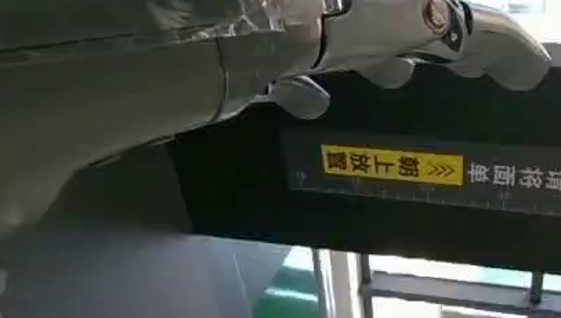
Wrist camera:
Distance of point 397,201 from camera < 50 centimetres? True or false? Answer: True.
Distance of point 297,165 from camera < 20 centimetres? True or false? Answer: False.
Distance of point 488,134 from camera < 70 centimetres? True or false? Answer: True.
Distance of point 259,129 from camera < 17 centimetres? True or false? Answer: False.
